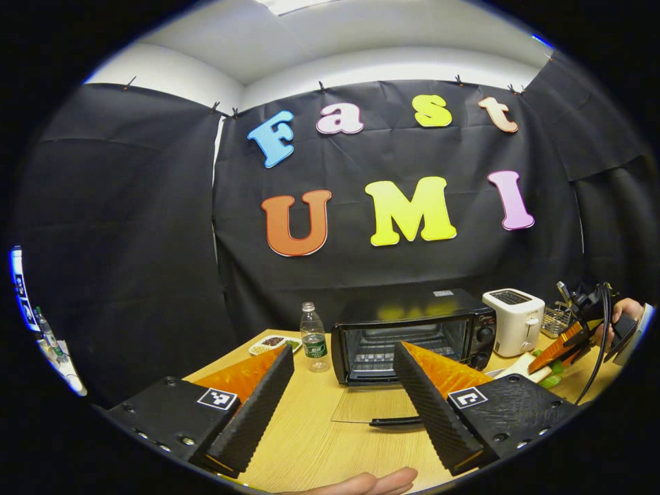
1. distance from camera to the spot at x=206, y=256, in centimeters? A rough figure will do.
89 cm
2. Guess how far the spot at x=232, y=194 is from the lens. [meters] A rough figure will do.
0.98 m
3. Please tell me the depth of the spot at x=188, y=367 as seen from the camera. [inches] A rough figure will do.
26 in
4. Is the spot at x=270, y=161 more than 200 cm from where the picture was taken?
no
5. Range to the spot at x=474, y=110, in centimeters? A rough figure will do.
68 cm
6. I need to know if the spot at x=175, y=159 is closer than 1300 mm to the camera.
yes
